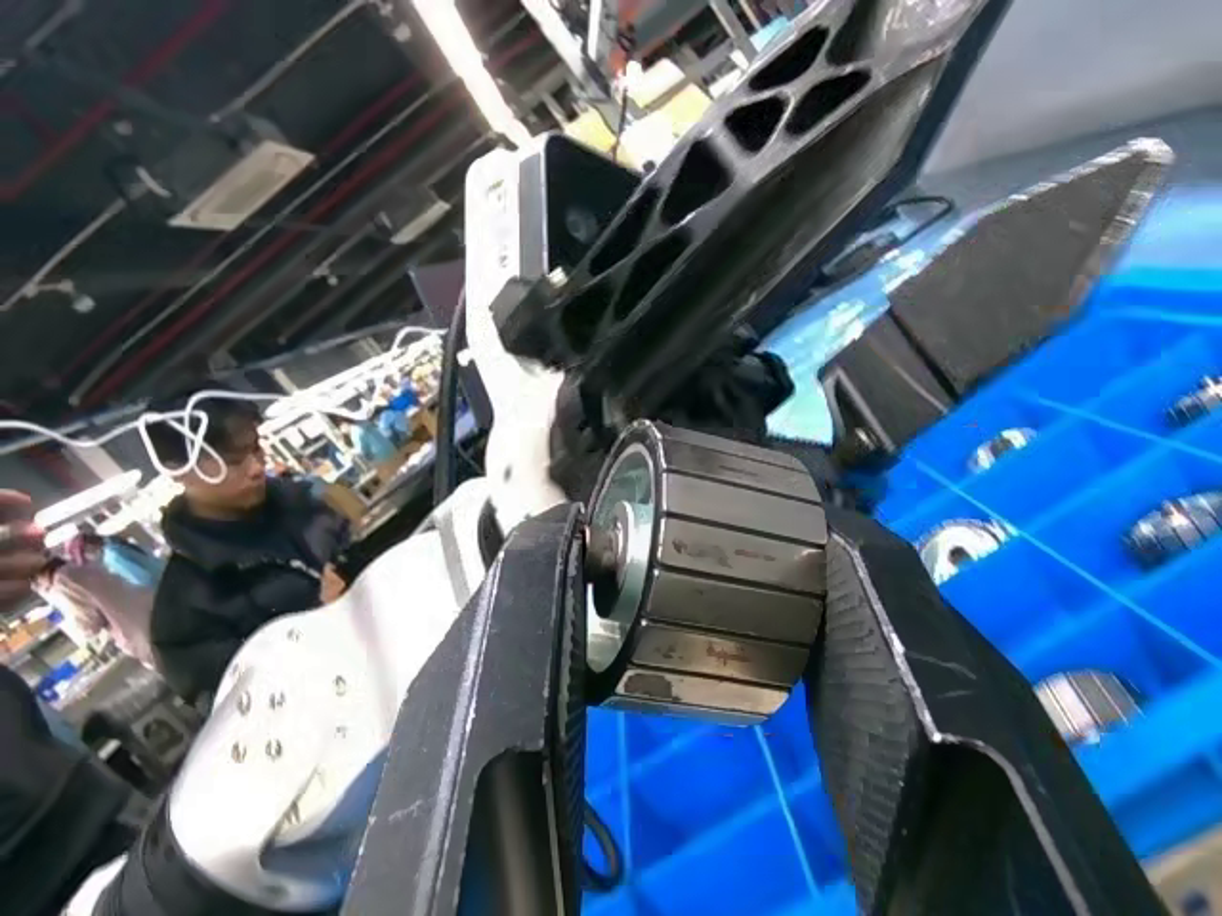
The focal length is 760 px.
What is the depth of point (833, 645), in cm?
8.0
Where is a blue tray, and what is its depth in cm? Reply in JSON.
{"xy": [745, 840], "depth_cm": 21.5}
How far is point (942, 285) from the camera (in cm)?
13.1
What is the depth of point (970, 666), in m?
0.065
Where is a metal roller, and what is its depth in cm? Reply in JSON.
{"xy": [707, 558], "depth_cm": 8.1}
